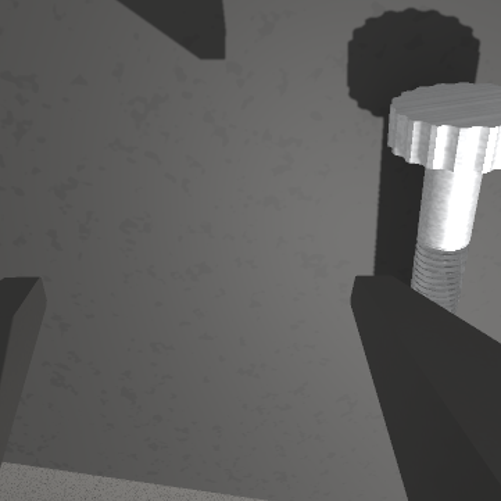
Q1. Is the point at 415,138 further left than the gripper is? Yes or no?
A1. no

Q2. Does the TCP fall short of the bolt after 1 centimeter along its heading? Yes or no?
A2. yes

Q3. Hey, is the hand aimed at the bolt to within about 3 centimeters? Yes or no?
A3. no

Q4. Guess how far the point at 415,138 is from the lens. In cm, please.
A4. 12.4 centimeters

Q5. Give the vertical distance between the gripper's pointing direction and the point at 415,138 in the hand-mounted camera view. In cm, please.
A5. 1.8 centimeters up

